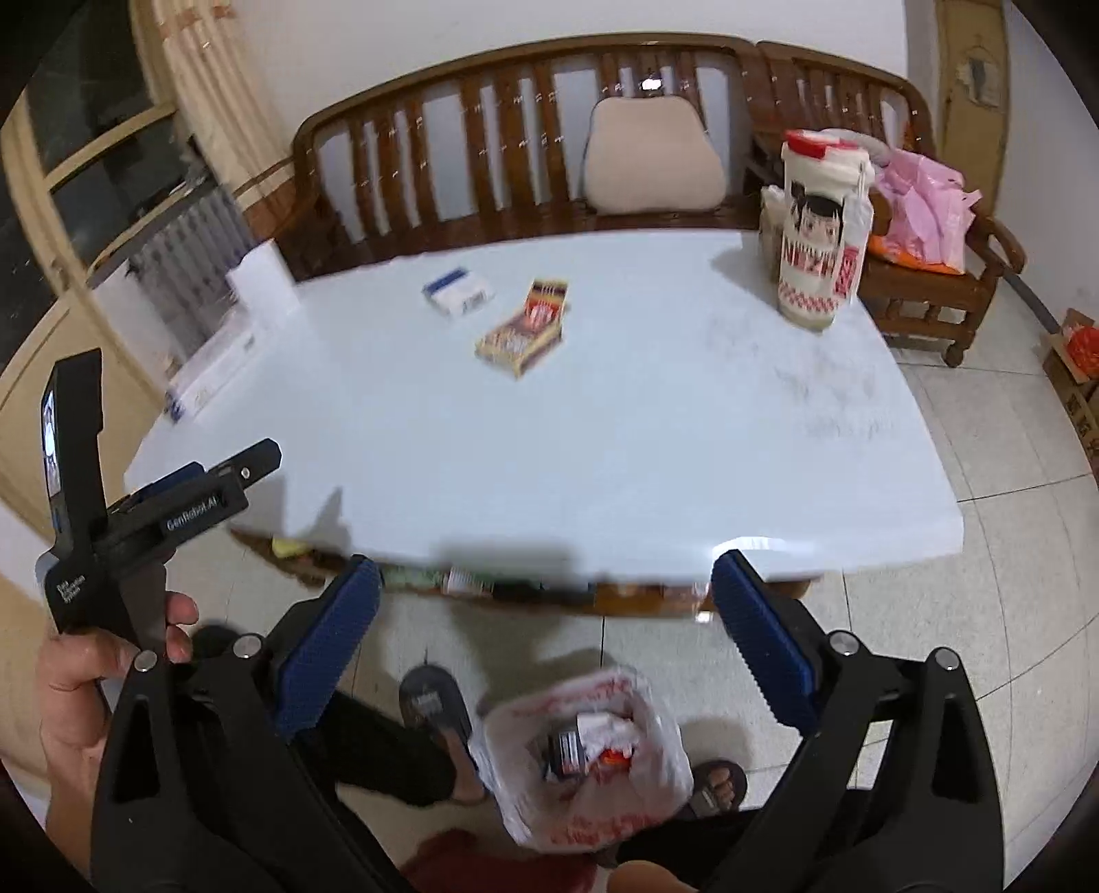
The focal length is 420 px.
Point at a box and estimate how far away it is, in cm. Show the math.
Pixel: (525, 330)
Edges: (496, 365), (567, 289)
Span in pixels = √((567 − 496)² + (365 − 289)²) = 104 px
Physical span ≈ 10.3 cm
Distance = focal length × physical span / span in pixels = 420 × 10.3 / 104 = 41.6 cm
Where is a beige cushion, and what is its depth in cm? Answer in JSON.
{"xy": [652, 159], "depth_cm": 96.5}
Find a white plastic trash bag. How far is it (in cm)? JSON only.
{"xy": [584, 755], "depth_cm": 52.6}
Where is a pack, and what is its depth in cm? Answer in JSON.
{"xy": [457, 291], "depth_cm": 47.7}
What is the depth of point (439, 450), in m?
0.351
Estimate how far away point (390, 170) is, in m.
1.207
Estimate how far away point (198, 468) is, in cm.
23.4
